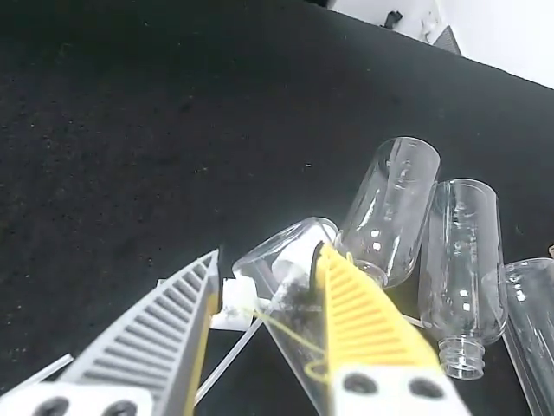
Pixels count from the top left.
the spot at pixel (549, 322) depth from viewpoint	19.9 centimetres
farther object (the spot at pixel (377, 50) | the spot at pixel (285, 119))	the spot at pixel (377, 50)
camera depth of the spot at pixel (496, 374)	21.6 centimetres
camera-to-spot at pixel (272, 36) distance	33.4 centimetres
